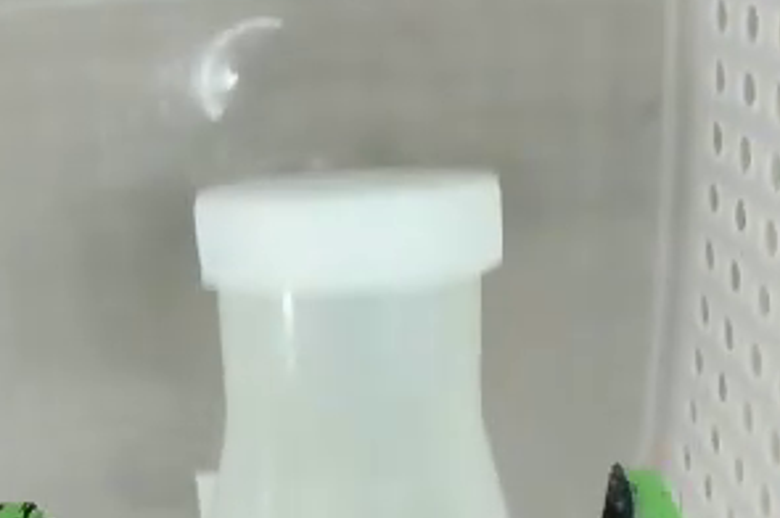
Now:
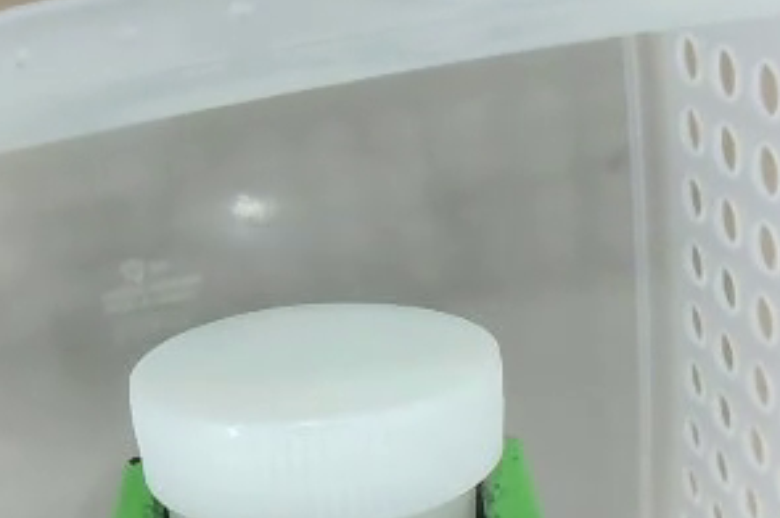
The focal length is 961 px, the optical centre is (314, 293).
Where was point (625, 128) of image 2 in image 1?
[660, 80]
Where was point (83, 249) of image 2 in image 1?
[175, 126]
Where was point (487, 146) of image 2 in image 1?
[541, 79]
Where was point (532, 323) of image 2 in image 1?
[562, 246]
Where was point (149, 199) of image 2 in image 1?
[241, 87]
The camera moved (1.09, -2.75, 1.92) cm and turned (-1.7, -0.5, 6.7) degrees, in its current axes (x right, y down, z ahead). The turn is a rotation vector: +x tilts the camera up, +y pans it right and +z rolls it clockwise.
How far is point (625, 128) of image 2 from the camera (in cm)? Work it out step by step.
Same point in image 1: (660, 80)
Lens distortion: too large to triangulate
Depth by eye ≈ 16.2 cm
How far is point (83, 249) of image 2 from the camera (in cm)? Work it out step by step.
Same point in image 1: (175, 126)
Lens distortion: small
Without the rotation = (175, 126) rotated by (1.7, 0.5, -6.7) degrees = (163, 114)
Parallax in y = 114 - 249 = -135 px
Pixels from centre = 114 - 293 = -179 px
Depth = (focal length × move down - pixels from centre × move ahead) / parallax = (961 × (-2.75) - (-179) × 1.92) / (-135) = (-2642.75 - (-343.68)) / (-135) = -2299.07 / (-135) = 17.0 cm
